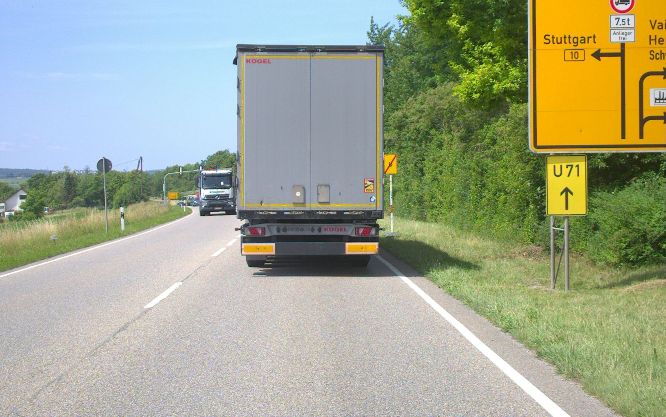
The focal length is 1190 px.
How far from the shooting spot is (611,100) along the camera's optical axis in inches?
683

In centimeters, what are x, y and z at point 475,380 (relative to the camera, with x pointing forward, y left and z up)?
(969, -118, -143)

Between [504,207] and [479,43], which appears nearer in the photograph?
[504,207]

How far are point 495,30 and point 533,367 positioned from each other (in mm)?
28698

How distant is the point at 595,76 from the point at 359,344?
7307 millimetres

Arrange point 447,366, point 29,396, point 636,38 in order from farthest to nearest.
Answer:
point 636,38
point 447,366
point 29,396

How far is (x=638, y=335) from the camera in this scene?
38.8ft

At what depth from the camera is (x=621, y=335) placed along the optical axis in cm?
1183

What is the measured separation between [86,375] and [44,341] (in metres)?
2.61

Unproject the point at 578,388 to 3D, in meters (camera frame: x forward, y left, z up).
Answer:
(9.29, -1.94, -1.43)

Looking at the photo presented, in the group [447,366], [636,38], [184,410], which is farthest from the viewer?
[636,38]

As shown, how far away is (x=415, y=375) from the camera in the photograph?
989cm

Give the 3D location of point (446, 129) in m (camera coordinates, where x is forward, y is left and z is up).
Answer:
(47.62, -4.63, 2.99)

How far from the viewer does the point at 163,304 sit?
623 inches

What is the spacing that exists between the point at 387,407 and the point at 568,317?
575 centimetres

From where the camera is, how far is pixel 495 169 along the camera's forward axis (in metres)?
36.6

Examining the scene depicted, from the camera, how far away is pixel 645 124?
17.3 metres

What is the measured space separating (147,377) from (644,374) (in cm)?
401

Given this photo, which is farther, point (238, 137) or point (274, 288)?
point (238, 137)

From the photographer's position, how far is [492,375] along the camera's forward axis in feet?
32.5

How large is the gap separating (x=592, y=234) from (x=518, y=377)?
44.1 feet

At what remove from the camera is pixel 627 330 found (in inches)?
481

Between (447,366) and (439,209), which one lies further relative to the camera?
(439,209)
